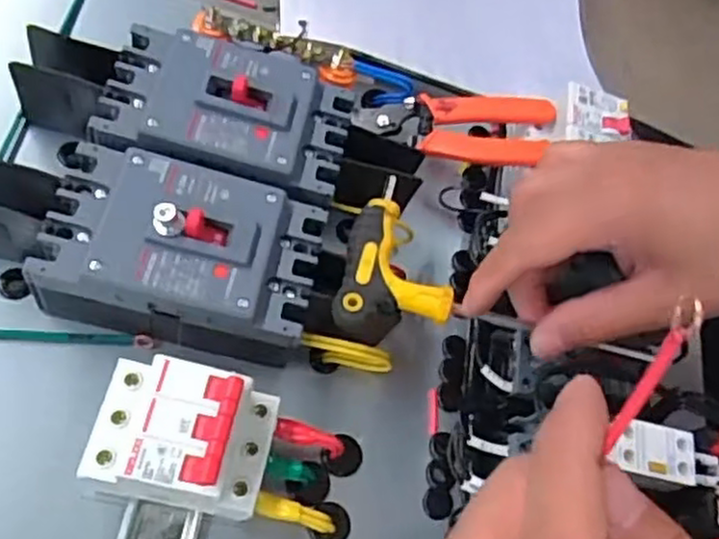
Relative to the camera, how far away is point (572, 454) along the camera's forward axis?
0.176 meters

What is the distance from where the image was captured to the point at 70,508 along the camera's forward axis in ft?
1.185

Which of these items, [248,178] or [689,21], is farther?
[689,21]

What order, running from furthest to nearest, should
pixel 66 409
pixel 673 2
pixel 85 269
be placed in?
1. pixel 673 2
2. pixel 66 409
3. pixel 85 269

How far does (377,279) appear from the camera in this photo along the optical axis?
361 millimetres

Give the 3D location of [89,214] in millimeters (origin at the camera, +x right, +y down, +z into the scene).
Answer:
(-133, -27, 361)

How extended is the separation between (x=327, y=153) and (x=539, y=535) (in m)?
0.281

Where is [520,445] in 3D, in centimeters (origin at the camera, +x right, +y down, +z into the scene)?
(8.3, 9.0, 36.7)

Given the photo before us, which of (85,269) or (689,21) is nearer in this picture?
(85,269)

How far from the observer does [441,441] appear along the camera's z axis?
0.410m

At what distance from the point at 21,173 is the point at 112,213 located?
2.01 inches

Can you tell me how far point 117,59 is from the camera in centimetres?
39.8

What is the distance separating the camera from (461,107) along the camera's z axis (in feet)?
1.521

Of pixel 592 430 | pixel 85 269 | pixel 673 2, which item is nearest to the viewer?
pixel 592 430

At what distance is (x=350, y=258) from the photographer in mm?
368

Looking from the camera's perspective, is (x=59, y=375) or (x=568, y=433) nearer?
(x=568, y=433)

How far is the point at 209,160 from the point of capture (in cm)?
37.6

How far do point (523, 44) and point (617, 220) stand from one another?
0.438 metres

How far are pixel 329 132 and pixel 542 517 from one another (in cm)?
28.8

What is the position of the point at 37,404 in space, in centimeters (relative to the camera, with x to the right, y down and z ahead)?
(-16.2, 6.8, 37.4)

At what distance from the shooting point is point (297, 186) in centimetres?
39.1

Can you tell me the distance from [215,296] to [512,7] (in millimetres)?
466
